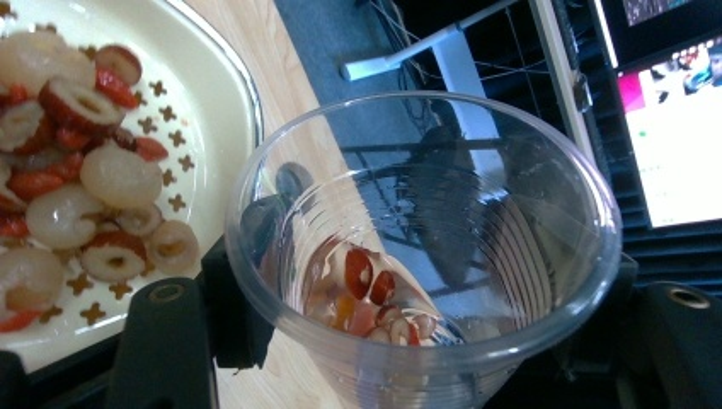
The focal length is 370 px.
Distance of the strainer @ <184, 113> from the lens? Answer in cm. The strainer @ <184, 113> is at a depth of 16cm.
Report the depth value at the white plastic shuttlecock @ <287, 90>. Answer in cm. I don't see the white plastic shuttlecock anywhere in the frame.
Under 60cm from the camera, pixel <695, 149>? no
